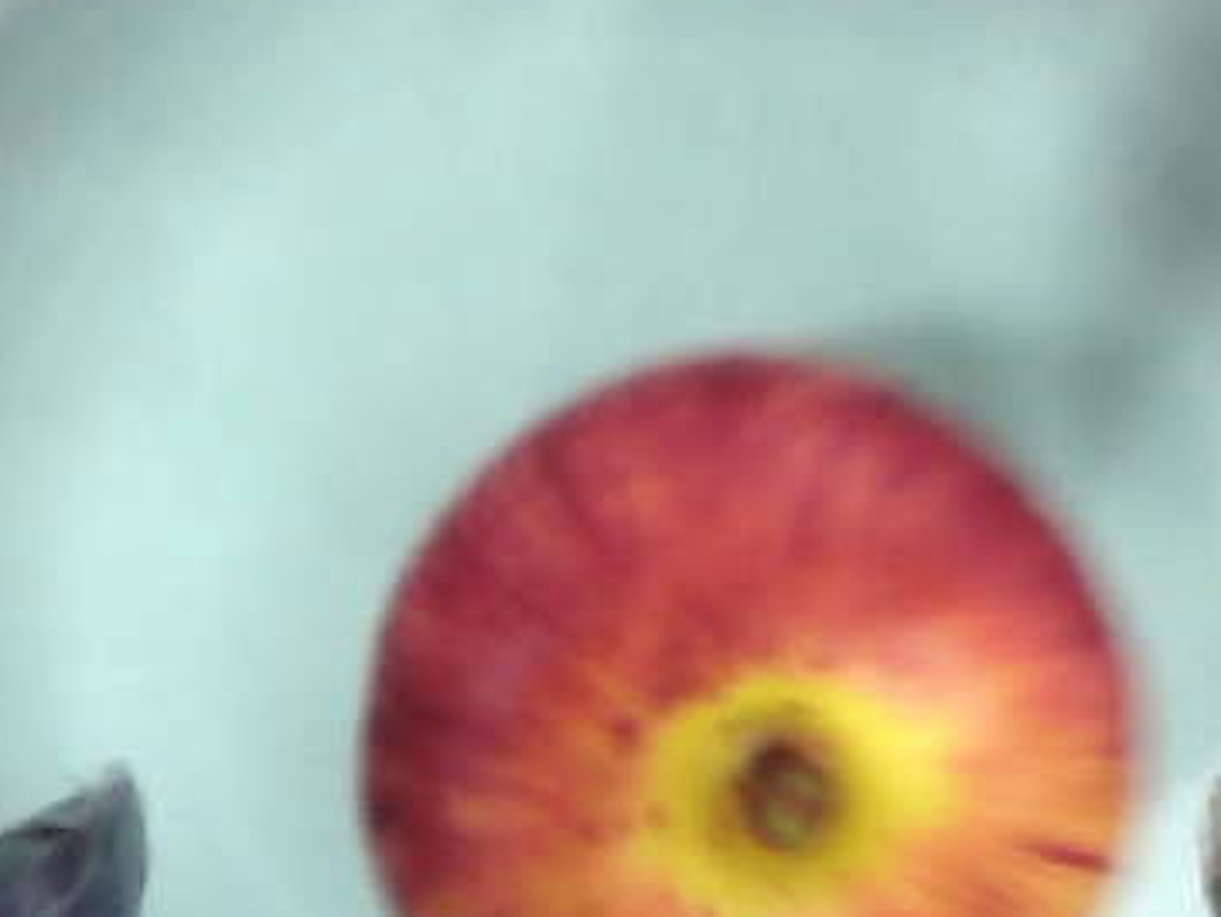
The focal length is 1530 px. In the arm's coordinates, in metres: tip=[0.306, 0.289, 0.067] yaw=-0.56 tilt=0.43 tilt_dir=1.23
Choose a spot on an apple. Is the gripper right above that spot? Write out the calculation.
Apple: at (748, 751)
Where the gripper would land: (684, 820)
Offset right in the picture ≈ 0.006 m
Offset up in the picture ≈ 0.007 m
Picture right, in the arm's axes = (cos(yaw), sin(yaw)) = (cos(-0.56), sin(-0.56)) = (0.847, -0.531)
Picture up, in the arm's axes = (-sin(yaw), cos(yaw)) = (0.531, 0.847)
Move = offset right × picture right + offset up × picture up = 0.006 × (0.847, -0.531) + 0.007 × (0.531, 0.847) = (0.009, 0.003) m
Goal = tip + move = (0.306, 0.289) + (0.009, 0.003) = (0.315, 0.292) m
Length of the move = √(0.009² + 0.003²) = 0.009 m
Lined up (within 0.02 m)? 0.009 < 0.02, so yes
